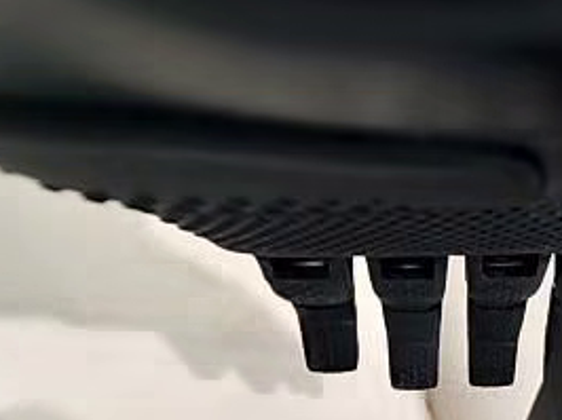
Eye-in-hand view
<question>Give the depth of the point at column 123, row 144 relative to the camera.
[A] 4.6 centimeters
[B] 7.2 centimeters</question>
<answer>[B]</answer>
<question>Is the camera more than 4 centimeters away from the point at column 455, row 174?
[A] No
[B] Yes</question>
<answer>[B]</answer>
<question>The point at column 535, row 93 vs the point at column 220, row 397: is the first one nearer the camera?
[A] Yes
[B] No</question>
<answer>[A]</answer>
<question>At what distance from the camera does the point at column 556, row 389 appear?
[A] 7.8 centimeters
[B] 15.8 centimeters
[C] 1.9 centimeters
[D] 3.8 centimeters</question>
<answer>[A]</answer>
